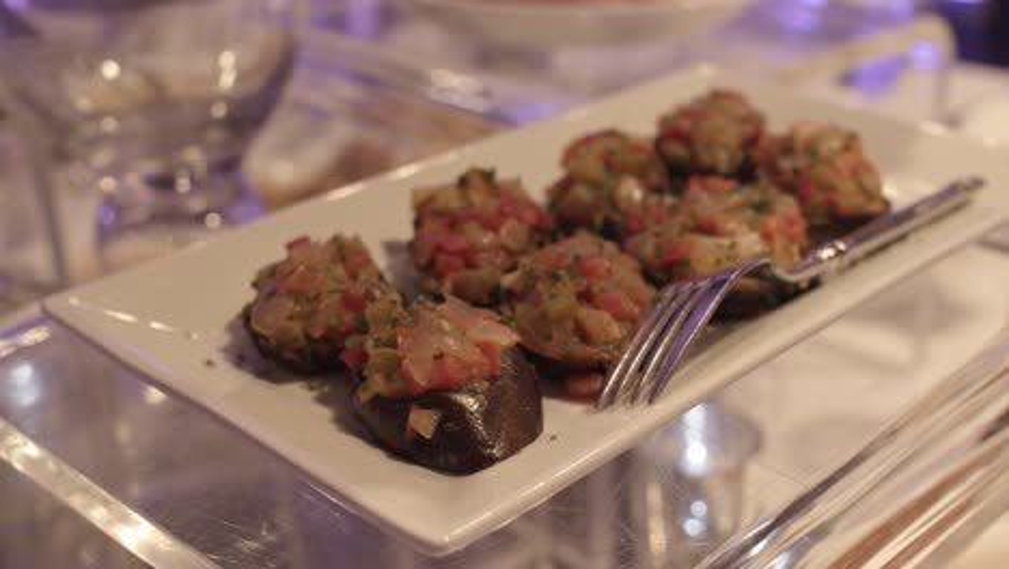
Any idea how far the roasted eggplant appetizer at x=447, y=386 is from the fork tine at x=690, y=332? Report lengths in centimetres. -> Best guess: 8.3 cm.
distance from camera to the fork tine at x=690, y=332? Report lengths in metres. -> It's about 0.635 m away.
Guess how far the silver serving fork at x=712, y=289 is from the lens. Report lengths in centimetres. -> 65.5 cm.
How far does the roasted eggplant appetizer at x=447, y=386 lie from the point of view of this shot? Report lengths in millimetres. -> Maybe 612 mm.
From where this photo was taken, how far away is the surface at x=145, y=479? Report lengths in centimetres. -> Looks like 64.7 cm.
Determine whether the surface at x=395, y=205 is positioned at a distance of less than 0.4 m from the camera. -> No.
